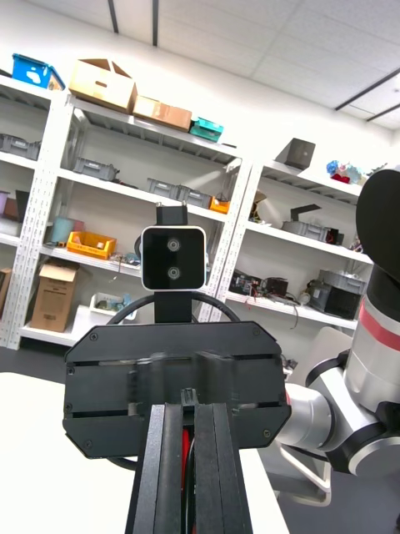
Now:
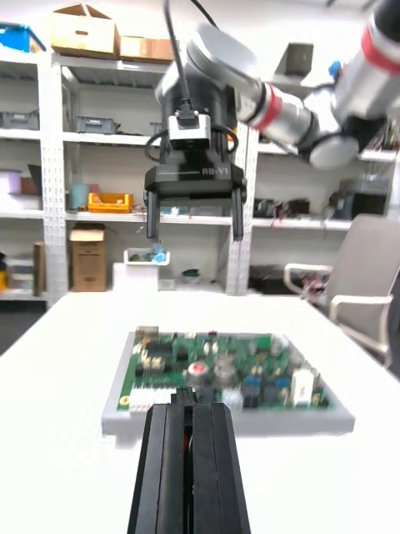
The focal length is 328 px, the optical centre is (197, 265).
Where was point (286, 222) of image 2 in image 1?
[260, 301]
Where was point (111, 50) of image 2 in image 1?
[125, 105]
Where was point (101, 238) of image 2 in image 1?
[72, 279]
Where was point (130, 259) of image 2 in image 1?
[96, 305]
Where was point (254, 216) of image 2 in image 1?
[230, 289]
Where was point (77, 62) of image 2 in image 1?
[91, 108]
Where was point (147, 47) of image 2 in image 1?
[161, 110]
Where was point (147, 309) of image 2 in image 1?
hidden
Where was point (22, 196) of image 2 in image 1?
[2, 219]
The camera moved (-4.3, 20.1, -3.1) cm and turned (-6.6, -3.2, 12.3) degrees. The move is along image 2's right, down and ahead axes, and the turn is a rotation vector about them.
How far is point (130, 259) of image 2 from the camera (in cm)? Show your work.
Same point in image 1: (96, 305)
Lens distortion: small
With the camera's turn undone = (96, 305) rotated by (6.6, 3.2, -12.3) degrees = (123, 285)
Parallax in y = 285 − 259 = 26 px
Pixels from centre = 285 − 265 = 20 px
Depth = (focal length × move down − pixels from centre × move ahead) / parallax = (328 × 20.1 − 20 × (-3.1)) / 26 = (6592.8 − (-62)) / 26 = 6654.8 / 26 = 256.0 cm
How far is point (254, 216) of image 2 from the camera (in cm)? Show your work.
Same point in image 1: (230, 289)
Lens distortion: small
With the camera's turn undone = (230, 289) rotated by (6.6, 3.2, -12.3) degrees = (249, 242)
Parallax in y = 242 − 216 = 26 px
Pixels from centre = 242 − 265 = -23 px
Depth = (focal length × move down − pixels from centre × move ahead) / parallax = (328 × 20.1 − (-23) × (-3.1)) / 26 = (6592.8 − 71.3) / 26 = 6521.5 / 26 = 250.8 cm
